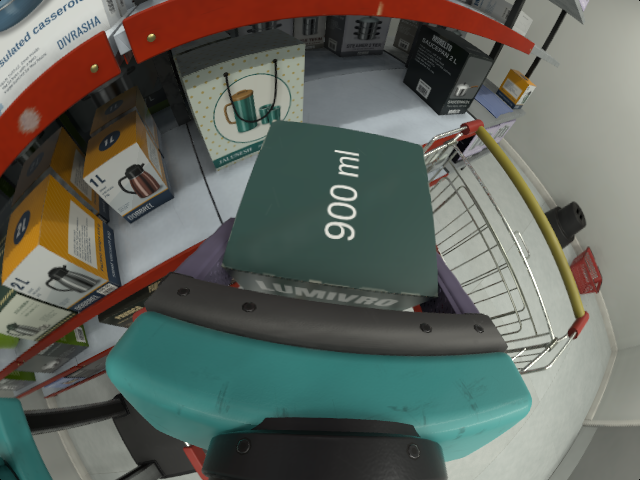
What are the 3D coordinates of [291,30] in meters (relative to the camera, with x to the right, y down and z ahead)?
(-0.130, -0.956, 0.800)

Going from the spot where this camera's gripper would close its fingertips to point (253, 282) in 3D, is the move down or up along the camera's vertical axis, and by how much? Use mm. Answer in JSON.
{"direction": "down", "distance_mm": 39}

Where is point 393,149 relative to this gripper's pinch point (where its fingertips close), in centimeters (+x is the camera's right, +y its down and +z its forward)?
(4.2, -5.1, -4.9)

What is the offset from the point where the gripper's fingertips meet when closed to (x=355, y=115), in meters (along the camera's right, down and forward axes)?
(0.107, -0.400, 0.514)

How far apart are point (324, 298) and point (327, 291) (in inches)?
0.84

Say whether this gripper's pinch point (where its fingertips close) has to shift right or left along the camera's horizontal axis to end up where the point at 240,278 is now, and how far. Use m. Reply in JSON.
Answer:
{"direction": "left", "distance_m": 0.057}

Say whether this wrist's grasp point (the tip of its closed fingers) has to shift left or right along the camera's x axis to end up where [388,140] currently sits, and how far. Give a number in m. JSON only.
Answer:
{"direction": "right", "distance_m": 0.040}

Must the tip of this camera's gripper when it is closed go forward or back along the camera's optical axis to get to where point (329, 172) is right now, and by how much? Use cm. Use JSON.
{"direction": "back", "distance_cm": 6.3}

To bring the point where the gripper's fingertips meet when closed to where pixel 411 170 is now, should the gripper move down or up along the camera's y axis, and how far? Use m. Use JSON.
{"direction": "up", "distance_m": 0.034}

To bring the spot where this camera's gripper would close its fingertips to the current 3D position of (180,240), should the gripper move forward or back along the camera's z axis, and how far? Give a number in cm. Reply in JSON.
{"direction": "forward", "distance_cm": 29.5}

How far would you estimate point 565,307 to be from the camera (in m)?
1.304

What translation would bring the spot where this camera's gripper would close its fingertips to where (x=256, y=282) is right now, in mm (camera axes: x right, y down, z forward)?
(-48, 38, -73)

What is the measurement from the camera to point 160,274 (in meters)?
0.485

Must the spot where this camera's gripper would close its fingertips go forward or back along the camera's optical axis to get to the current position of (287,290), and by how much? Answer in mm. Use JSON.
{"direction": "back", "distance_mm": 66}

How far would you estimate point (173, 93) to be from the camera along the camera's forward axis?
1.804ft

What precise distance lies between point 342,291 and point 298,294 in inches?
1.38

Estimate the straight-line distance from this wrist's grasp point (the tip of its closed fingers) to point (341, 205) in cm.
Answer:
7.3

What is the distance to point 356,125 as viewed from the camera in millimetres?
699

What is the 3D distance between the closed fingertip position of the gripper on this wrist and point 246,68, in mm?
407

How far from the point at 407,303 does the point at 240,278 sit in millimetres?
101
